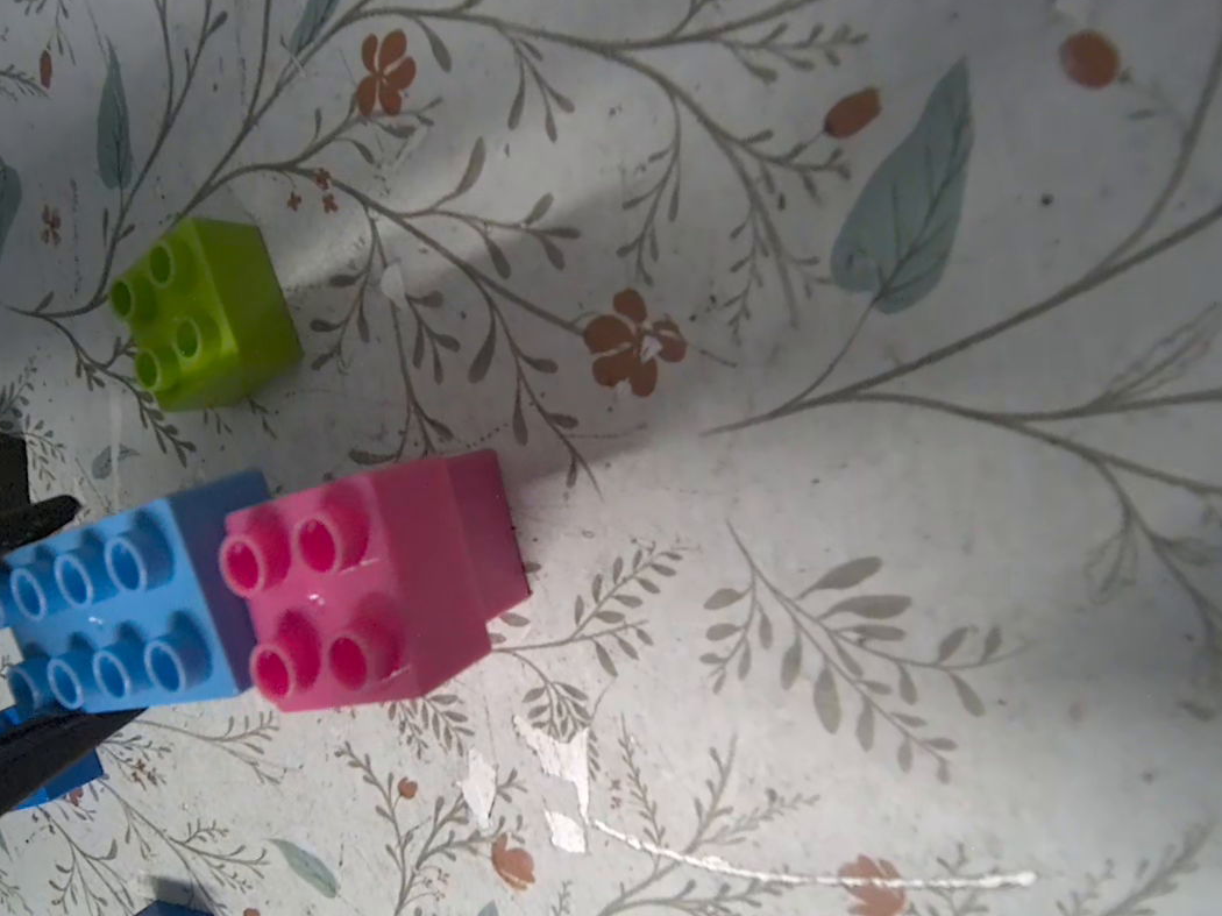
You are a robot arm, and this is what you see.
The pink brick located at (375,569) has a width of 0.032 m.
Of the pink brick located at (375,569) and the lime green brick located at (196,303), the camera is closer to the pink brick.
